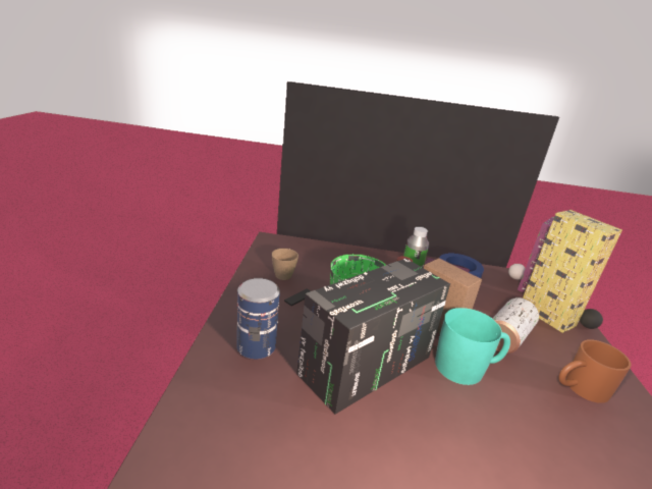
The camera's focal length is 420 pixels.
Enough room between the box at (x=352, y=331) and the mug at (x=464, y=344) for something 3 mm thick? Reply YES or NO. YES
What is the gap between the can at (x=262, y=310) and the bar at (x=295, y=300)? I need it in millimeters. about 107 mm
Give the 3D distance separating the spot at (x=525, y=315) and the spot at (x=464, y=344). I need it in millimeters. about 208 mm
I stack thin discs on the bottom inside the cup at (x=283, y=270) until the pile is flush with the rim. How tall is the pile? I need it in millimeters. about 51 mm
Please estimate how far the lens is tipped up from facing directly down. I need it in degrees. about 63°
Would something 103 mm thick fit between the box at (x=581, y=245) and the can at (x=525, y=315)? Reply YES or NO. NO
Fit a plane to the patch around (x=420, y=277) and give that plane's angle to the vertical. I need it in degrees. about 90°
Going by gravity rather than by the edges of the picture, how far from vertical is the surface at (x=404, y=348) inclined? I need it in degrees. about 0°
